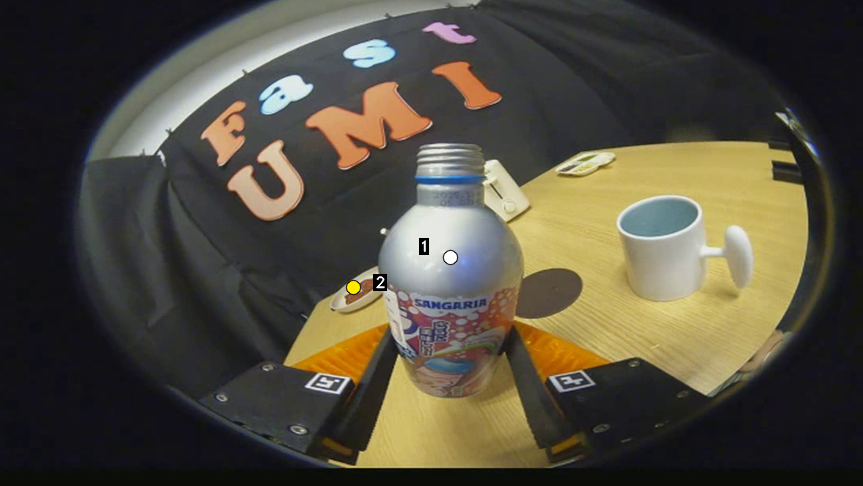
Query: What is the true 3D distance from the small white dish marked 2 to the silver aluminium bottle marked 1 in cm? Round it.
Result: Just about 63 cm.
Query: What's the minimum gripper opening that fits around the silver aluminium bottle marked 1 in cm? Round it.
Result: Roughly 6 cm.
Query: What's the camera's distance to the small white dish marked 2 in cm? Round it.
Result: 66 cm or so.
